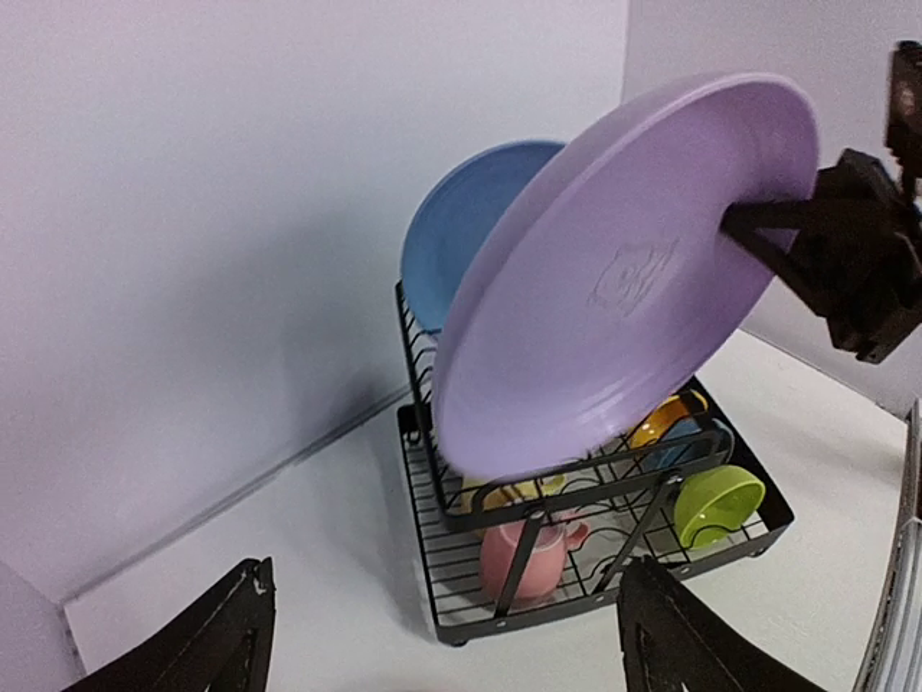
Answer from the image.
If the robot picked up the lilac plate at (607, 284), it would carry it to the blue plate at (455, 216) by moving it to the left in the frame.
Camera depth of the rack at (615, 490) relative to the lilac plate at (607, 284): farther.
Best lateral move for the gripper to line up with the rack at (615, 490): right.
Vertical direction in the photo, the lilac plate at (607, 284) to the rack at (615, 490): down.
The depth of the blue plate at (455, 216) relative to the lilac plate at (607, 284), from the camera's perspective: farther.
